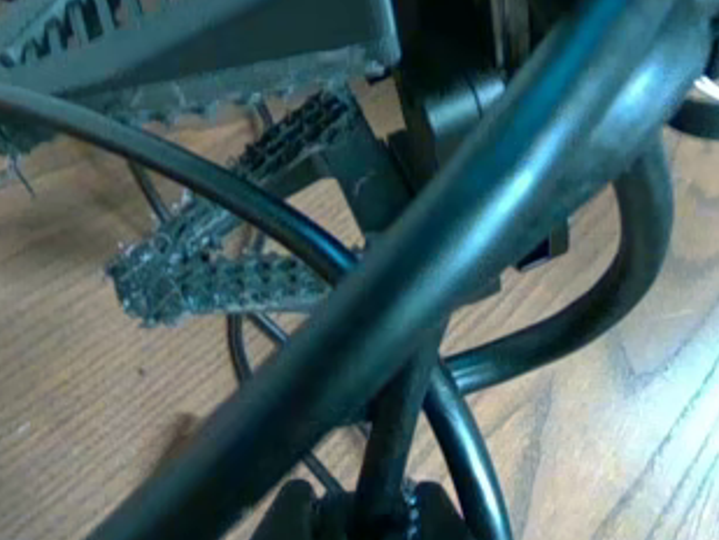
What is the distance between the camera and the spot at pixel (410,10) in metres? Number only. 0.119
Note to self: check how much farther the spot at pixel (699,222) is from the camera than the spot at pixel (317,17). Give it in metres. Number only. 0.379
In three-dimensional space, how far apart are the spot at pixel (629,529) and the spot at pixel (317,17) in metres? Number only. 0.307
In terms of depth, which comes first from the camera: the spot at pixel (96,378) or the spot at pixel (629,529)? spot at pixel (96,378)
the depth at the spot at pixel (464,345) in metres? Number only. 0.340
